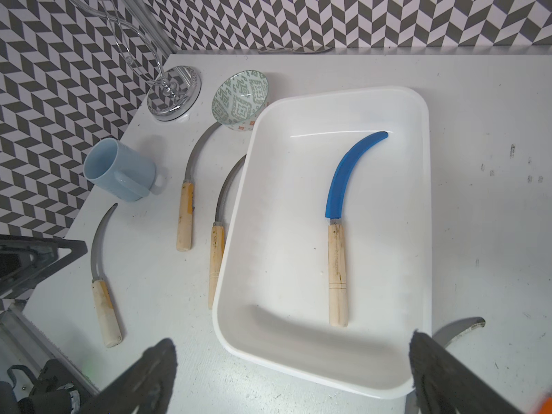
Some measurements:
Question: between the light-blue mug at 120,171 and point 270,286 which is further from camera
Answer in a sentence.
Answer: Of the pair the light-blue mug at 120,171 and point 270,286, the one farther out is the light-blue mug at 120,171.

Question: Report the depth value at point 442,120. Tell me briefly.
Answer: The camera's distance to point 442,120 comes out to 36.3 centimetres.

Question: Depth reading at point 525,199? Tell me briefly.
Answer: The picture puts point 525,199 at a depth of 29.3 centimetres.

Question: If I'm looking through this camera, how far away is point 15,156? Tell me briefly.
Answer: The range from the camera to point 15,156 is 48.1 centimetres.

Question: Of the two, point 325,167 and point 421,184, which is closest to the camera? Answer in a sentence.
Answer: Checking point 325,167 against point 421,184, the one with less depth is point 421,184.

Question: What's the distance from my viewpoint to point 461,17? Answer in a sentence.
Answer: From where the picture was taken, point 461,17 is about 37.2 centimetres away.

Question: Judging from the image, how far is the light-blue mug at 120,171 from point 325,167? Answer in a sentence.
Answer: Point 325,167 lies at a distance from the light-blue mug at 120,171 of about 39.7 centimetres.

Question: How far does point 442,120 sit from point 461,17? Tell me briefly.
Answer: distance from point 461,17 to point 442,120 is roughly 15.7 centimetres

